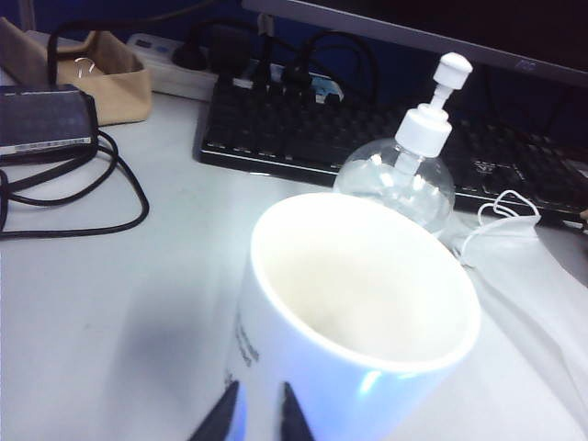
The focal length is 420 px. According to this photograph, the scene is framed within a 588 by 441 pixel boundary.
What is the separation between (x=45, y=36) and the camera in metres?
0.516

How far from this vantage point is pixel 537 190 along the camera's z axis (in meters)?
0.458

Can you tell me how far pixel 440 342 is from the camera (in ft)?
0.510

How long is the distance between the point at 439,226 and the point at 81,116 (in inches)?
11.35

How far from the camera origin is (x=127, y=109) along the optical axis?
1.327 ft

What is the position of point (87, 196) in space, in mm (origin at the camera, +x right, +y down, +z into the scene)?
(-161, -19, 315)

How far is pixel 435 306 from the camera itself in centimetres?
16.5

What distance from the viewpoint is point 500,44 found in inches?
16.90

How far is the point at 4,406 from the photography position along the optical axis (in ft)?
0.628

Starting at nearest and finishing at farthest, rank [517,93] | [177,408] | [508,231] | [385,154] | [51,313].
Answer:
[177,408], [51,313], [385,154], [508,231], [517,93]

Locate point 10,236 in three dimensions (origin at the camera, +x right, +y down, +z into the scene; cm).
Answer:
(-18.4, 0.9, 26.5)

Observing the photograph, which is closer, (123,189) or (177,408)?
(177,408)

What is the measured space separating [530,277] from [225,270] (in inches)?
10.96

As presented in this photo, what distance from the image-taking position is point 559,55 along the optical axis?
45.5 centimetres

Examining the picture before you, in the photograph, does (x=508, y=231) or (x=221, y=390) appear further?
(x=508, y=231)

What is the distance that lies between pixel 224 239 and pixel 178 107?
217 millimetres

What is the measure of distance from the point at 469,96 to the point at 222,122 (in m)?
0.367

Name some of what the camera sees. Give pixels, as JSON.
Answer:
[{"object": "white ceramic cup", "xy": [353, 317]}]
